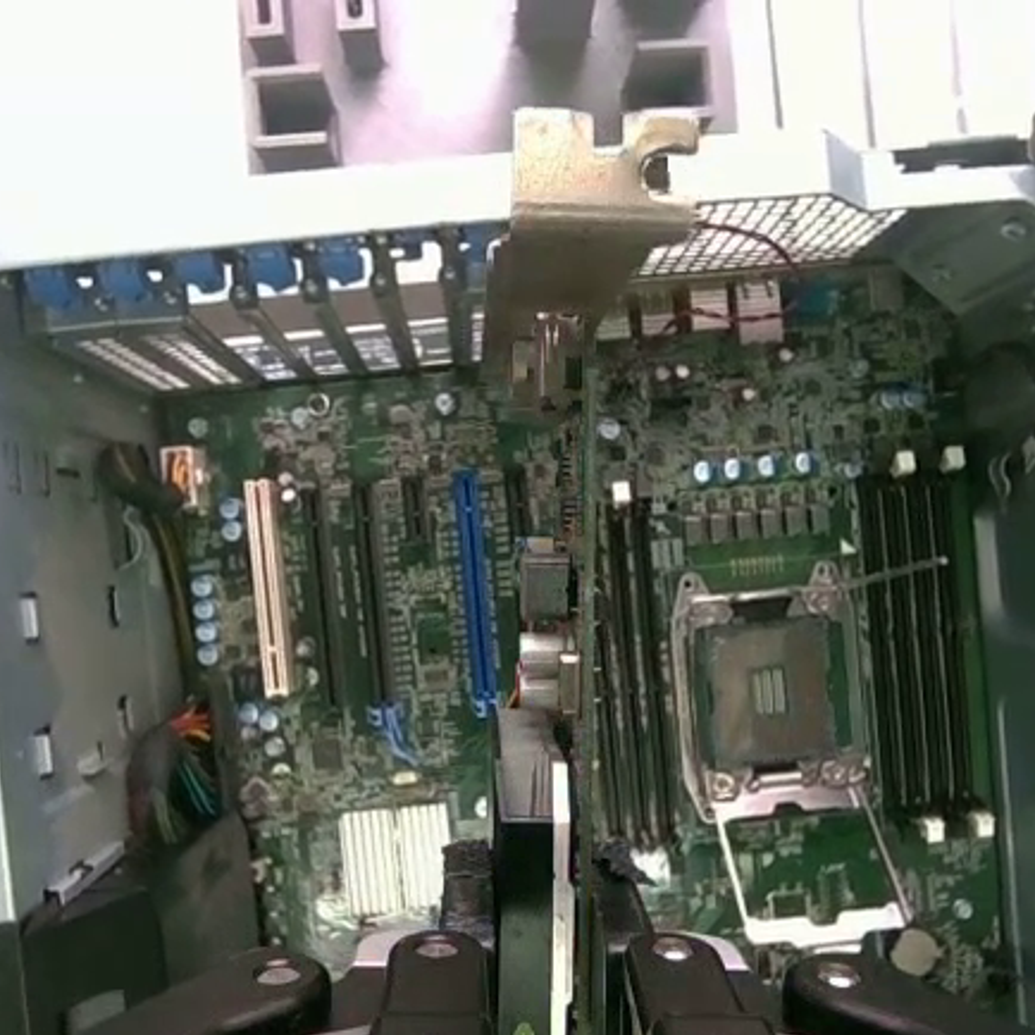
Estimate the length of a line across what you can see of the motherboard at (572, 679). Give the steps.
True size ≈ 31.1 cm
Edges: (219, 729), (977, 623)
Apparent size = √((977 - 219)² + (729 - 623)²) = 765 px
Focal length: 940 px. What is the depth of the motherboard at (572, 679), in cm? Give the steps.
Distance = focal length × true size / apparent size = 940 × 31.1 / 765 = 38.2 cm
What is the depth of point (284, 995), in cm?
10.4
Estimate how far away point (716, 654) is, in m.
0.382
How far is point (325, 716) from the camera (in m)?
0.381
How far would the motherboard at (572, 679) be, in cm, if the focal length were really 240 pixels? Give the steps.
Distance = focal length × true size / apparent size = 240 × 31.1 / 765 = 9.8 cm
